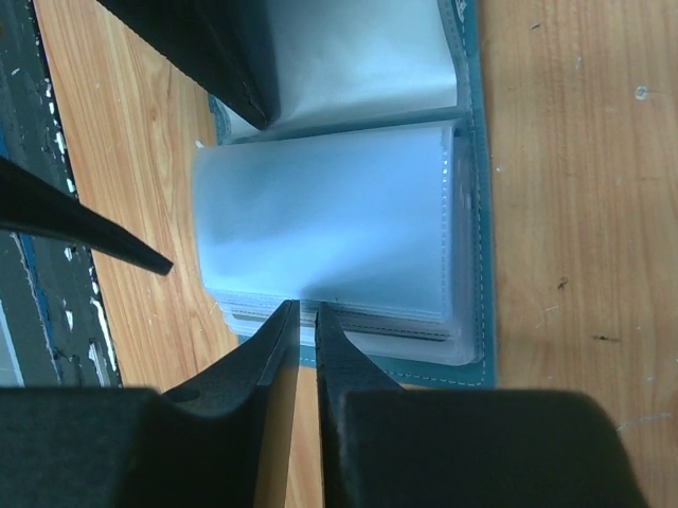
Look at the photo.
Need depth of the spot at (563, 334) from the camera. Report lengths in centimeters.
About 13.4 cm.
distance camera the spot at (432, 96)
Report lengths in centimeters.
Roughly 13.0 cm.
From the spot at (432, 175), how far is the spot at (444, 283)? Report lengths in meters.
Straight line: 0.029 m.
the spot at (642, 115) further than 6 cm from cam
Yes.
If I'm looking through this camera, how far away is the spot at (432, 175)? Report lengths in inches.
The camera is 4.8 in from the spot at (432, 175).
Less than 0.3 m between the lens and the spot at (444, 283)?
Yes.
